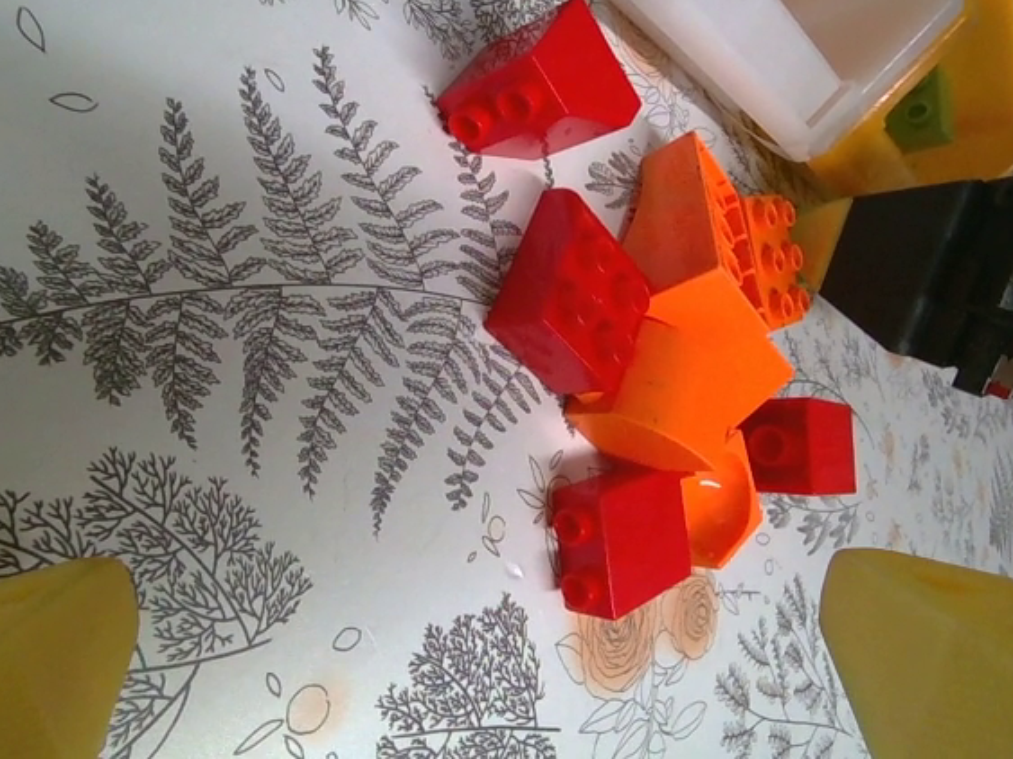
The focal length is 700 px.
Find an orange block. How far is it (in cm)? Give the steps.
Location: (695, 382)
Edge pixels: (620, 457), (742, 330)
Span in pixels = sqrt((742 - 620)^2 + (457 - 330)^2) = 176 px
Actual span: about 5.1 cm
Distance = focal length * actual span / span in pixels = 700 * 5.1 / 176 = 20.3 cm
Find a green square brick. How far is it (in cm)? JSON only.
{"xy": [918, 121], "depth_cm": 29.5}
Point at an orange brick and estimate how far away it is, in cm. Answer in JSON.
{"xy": [686, 238], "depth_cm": 19.6}
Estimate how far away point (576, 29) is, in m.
0.160
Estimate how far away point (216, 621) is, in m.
0.121
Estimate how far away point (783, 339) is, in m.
0.294
